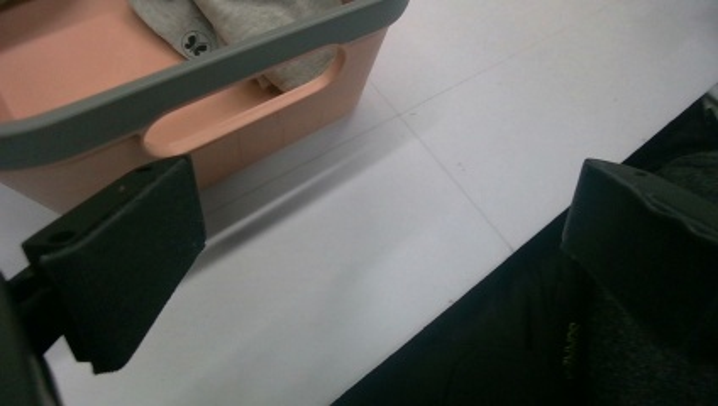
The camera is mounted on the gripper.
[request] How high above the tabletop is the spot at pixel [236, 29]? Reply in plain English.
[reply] Its height is 3.6 centimeters.
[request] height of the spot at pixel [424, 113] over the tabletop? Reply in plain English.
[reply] Its height is 0.0 centimeters.
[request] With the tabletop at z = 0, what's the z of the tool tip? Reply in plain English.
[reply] I'd estimate 8.6 centimeters.
